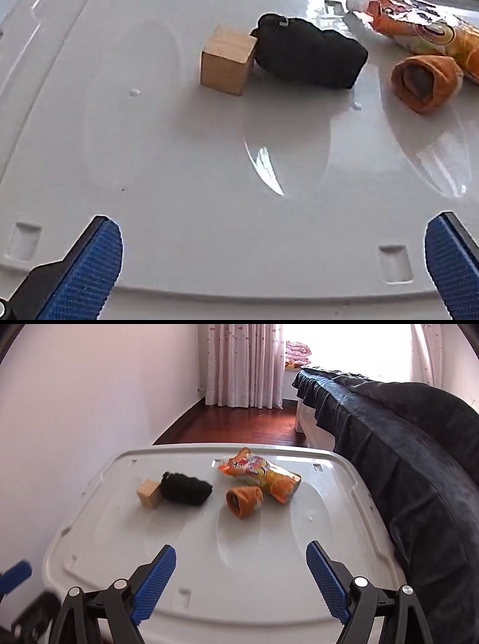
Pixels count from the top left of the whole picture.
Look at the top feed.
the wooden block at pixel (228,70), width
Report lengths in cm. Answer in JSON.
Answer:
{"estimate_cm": 4.0}
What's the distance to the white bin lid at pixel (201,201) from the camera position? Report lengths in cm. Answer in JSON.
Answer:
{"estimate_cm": 26.8}
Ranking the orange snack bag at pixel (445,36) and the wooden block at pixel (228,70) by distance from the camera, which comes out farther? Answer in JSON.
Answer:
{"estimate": "orange snack bag"}
